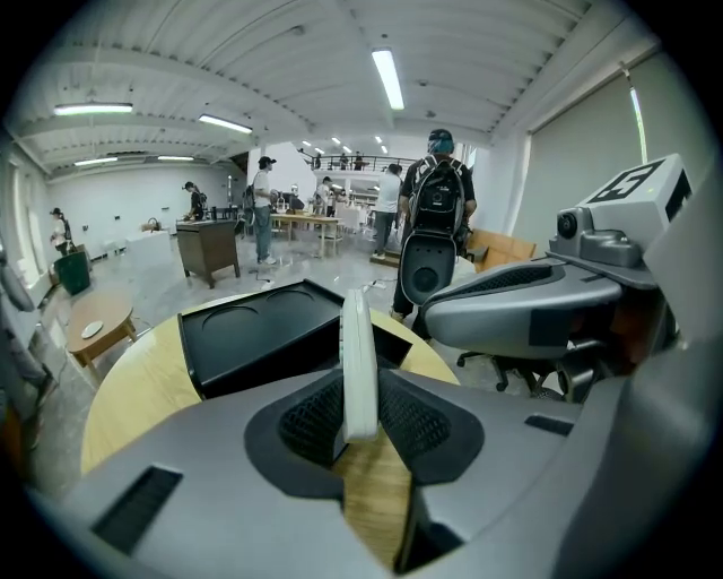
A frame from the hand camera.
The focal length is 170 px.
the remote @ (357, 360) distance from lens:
3.9 inches
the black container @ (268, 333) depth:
8.3 inches
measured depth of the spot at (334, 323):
10.5 inches
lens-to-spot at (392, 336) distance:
10.3 inches
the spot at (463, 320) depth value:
3.1 inches
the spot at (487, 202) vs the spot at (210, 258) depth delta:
34.3 inches
